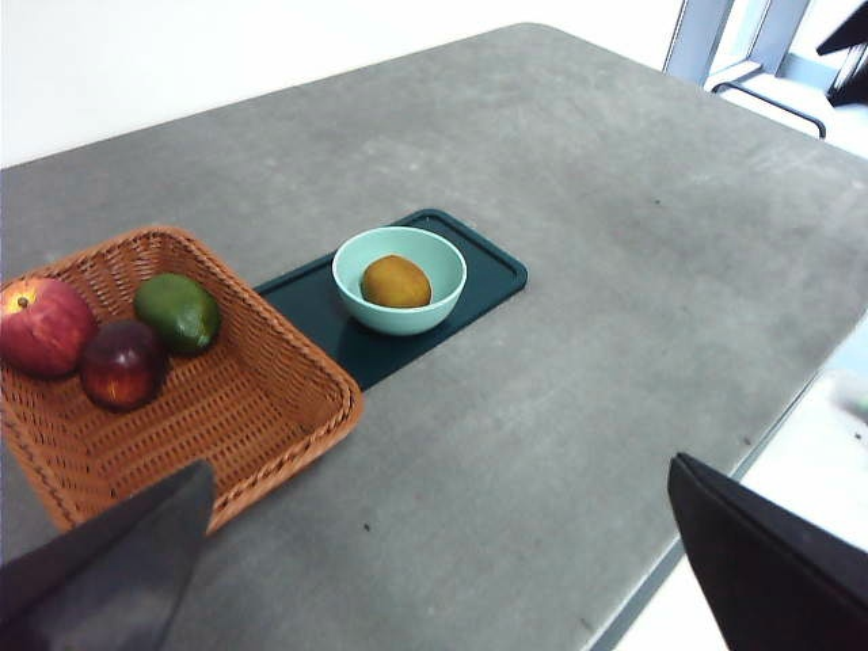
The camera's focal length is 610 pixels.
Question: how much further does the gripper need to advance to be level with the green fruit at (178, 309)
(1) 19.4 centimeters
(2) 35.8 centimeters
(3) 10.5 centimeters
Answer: 2

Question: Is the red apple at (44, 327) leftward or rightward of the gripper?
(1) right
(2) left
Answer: 2

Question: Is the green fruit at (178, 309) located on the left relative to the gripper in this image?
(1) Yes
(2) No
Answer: 1

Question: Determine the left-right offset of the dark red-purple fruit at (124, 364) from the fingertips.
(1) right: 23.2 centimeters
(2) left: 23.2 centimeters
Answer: 2

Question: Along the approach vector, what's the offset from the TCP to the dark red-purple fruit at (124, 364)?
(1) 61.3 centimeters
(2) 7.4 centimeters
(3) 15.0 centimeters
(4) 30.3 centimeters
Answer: 4

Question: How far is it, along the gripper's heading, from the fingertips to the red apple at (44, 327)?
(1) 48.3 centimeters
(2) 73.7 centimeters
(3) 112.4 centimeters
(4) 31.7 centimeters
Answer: 4

